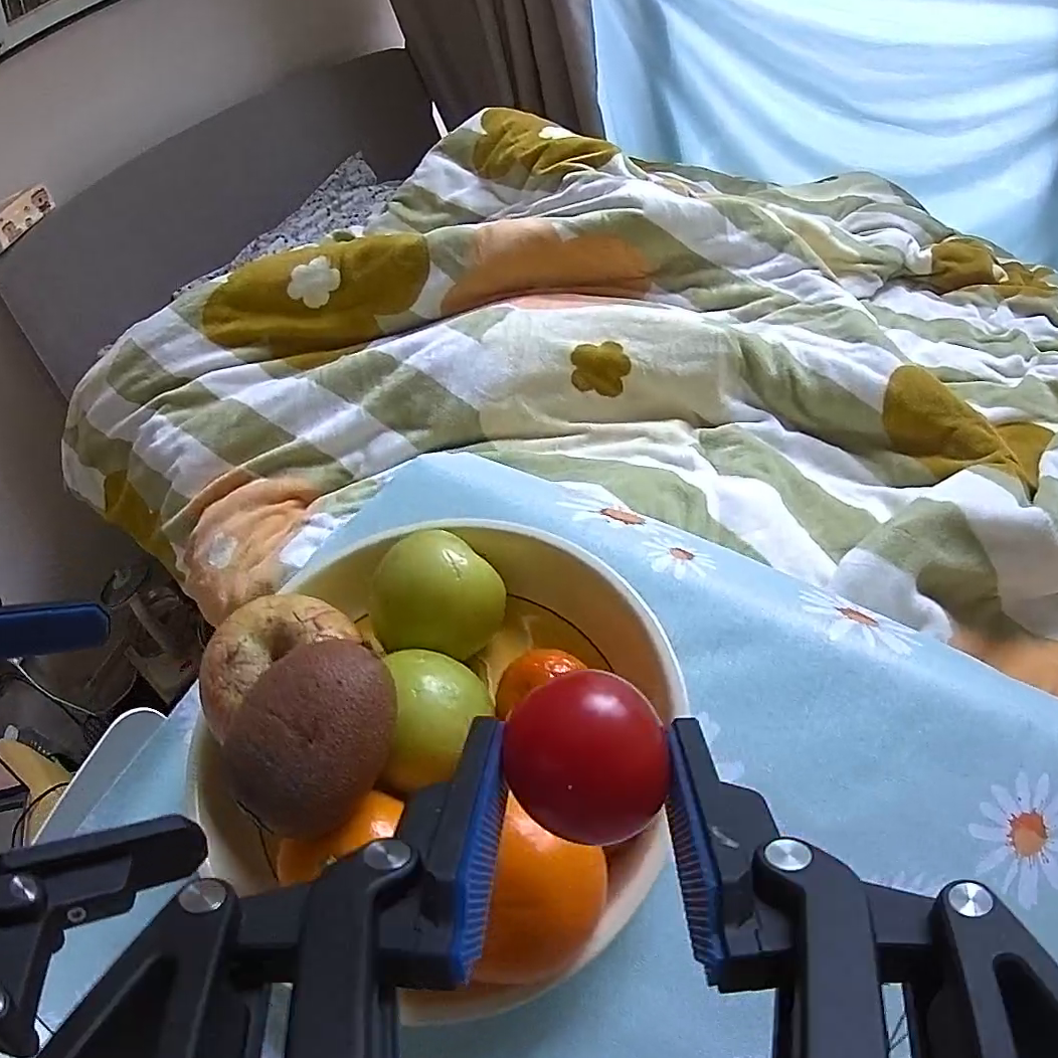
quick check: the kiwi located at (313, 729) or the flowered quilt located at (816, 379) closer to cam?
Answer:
kiwi
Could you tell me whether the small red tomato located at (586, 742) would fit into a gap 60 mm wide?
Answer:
yes
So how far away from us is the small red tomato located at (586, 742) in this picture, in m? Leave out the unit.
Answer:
0.104
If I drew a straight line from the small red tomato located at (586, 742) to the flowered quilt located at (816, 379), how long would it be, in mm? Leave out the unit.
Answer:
575
